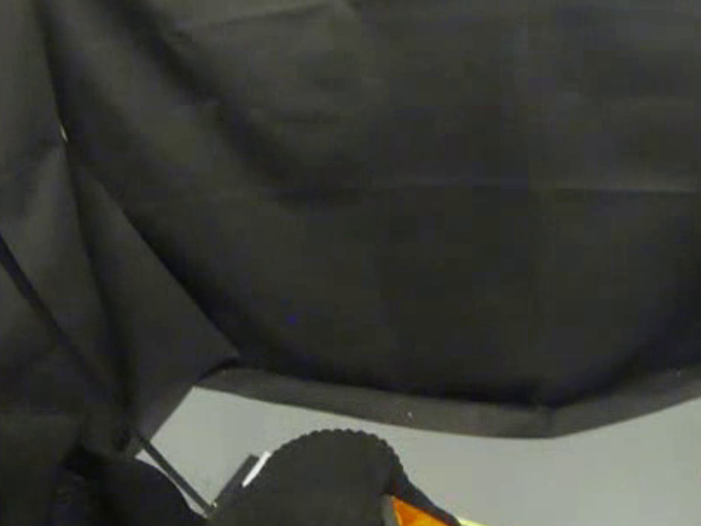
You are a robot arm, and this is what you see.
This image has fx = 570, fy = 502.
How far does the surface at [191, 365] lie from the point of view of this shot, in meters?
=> It's roughly 1.19 meters from the lens.
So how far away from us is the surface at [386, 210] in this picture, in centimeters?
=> 91 centimeters from the camera.
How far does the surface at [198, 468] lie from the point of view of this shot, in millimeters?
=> 1020 millimeters.
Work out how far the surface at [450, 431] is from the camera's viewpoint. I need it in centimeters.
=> The camera is 104 centimeters from the surface at [450, 431].
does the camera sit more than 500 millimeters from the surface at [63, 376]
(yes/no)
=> yes
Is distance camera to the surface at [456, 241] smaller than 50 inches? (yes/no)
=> yes
